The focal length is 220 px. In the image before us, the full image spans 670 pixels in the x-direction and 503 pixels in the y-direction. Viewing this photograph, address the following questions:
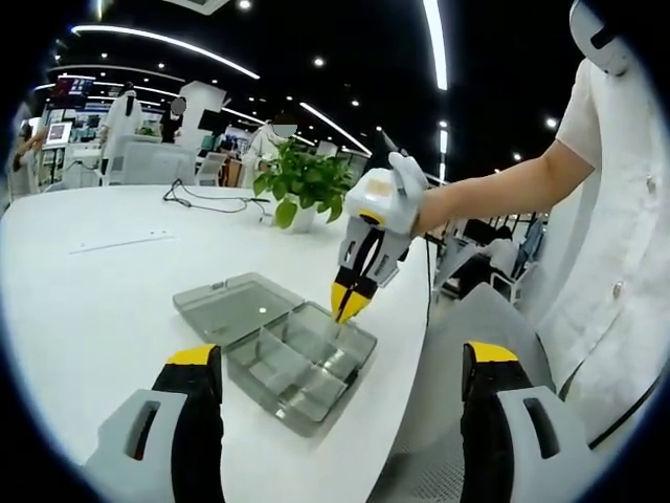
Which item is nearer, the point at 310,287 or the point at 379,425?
the point at 379,425

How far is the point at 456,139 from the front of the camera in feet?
12.25

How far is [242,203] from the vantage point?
2.949 feet

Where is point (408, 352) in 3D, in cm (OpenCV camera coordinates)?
(11.8, 17.6, 33.7)

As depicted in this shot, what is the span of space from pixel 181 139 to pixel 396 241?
536.3 centimetres

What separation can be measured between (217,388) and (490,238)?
3472mm

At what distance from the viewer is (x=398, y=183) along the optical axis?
202mm

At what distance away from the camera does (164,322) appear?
0.21 meters

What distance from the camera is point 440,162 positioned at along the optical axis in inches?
189.45

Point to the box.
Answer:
[298,362]

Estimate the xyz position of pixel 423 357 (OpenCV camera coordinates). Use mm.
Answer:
(147, 189, 334)

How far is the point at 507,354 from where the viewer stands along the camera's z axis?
7.2 centimetres

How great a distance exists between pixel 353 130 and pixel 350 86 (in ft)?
5.15

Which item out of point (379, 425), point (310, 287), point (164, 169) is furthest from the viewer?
point (164, 169)

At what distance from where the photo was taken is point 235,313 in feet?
0.85

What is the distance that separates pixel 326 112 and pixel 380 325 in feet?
17.89

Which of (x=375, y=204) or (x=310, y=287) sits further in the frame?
(x=310, y=287)

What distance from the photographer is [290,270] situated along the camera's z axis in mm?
484
